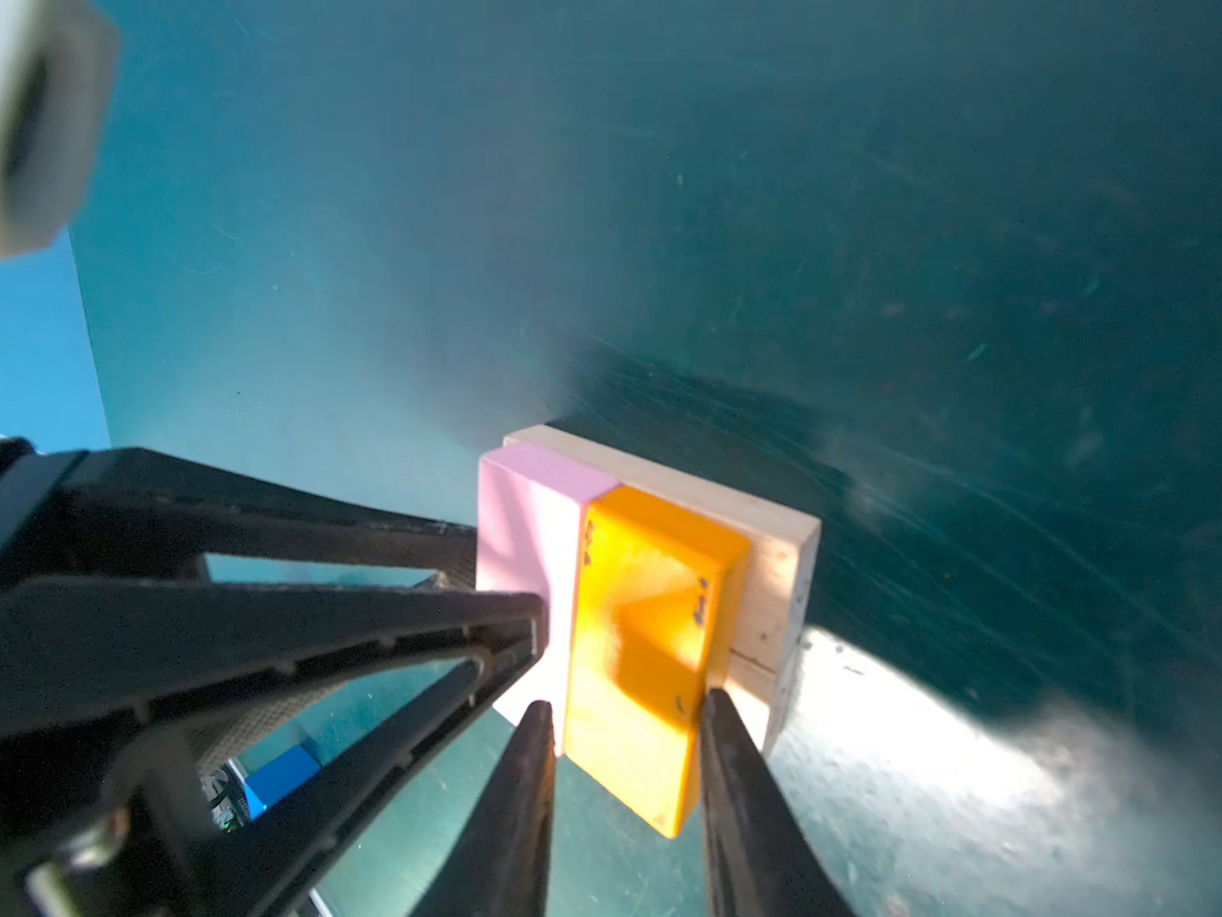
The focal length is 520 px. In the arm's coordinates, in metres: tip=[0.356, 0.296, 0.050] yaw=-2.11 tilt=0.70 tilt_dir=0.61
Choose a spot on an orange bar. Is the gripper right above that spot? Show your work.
Orange bar: at (662, 575)
Where the gripper would land: (622, 709)
Error right in the picture ≈ 0.008 m
Error up in the picture ≈ 0.027 m
Picture right, in the arm's axes = (cos(yaw), sin(yaw)) = (cos(-2.11), sin(-2.11)) = (-0.513, -0.858)
Picture up, in the arm's axes = (-sin(yaw), cos(yaw)) = (0.858, -0.513)
Move = error right × picture right + error up × picture up = 0.008 × (-0.513, -0.858) + 0.027 × (0.858, -0.513) = (0.019, -0.021) m
Goal = tip + move = (0.356, 0.296) + (0.019, -0.021) = (0.375, 0.275) m
Length of the move = √(0.019² + (-0.021)²) = 0.028 m
Lined up (within 0.02 m)? 0.028 ≥ 0.02, so no
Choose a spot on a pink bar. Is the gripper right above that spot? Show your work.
Pink bar: at (538, 491)
Where the gripper would land: (622, 709)
Error right in the picture ≈ -0.019 m
Error up in the picture ≈ 0.036 m
Picture right, in the arm's axes = (cos(yaw), sin(yaw)) = (cos(-2.11), sin(-2.11)) = (-0.513, -0.858)
Picture up, in the arm's axes = (-sin(yaw), cos(yaw)) = (0.858, -0.513)
Move = error right × picture right + error up × picture up = -0.019 × (-0.513, -0.858) + 0.036 × (0.858, -0.513) = (0.041, -0.002) m
Goal = tip + move = (0.356, 0.296) + (0.041, -0.002) = (0.397, 0.294) m
Length of the move = √(0.041² + (-0.002)²) = 0.041 m
Lined up (within 0.02 m)? 0.041 ≥ 0.02, so no
